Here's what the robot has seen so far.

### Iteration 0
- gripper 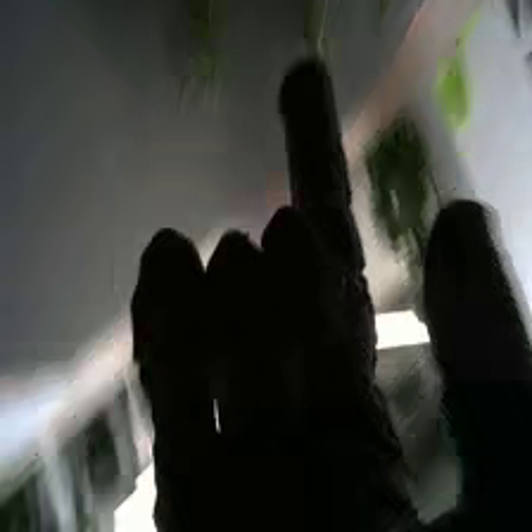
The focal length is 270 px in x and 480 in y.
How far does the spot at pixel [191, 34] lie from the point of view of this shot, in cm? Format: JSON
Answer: {"answer_cm": 12.9}

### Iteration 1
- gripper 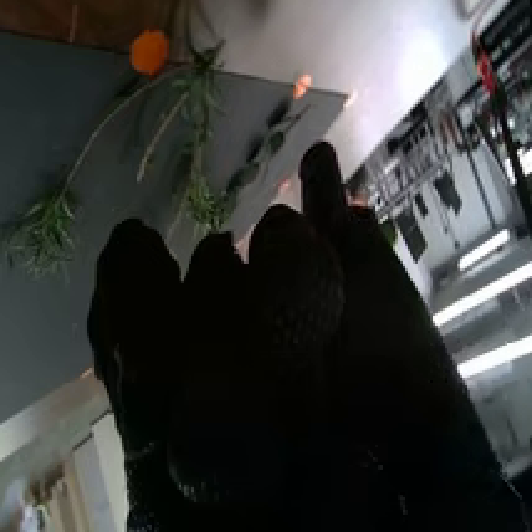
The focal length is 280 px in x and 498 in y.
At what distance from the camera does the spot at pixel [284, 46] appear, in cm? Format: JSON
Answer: {"answer_cm": 14.3}
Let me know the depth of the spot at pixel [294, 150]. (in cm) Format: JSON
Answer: {"answer_cm": 23.6}
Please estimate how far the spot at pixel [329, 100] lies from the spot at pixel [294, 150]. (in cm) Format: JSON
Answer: {"answer_cm": 3.7}
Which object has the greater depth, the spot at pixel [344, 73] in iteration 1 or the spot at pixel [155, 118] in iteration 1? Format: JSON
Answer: {"answer": "spot at pixel [344, 73] in iteration 1"}
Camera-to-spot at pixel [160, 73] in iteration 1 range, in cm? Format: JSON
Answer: {"answer_cm": 11.2}
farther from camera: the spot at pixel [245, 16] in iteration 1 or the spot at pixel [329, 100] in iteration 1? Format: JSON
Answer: {"answer": "spot at pixel [329, 100] in iteration 1"}
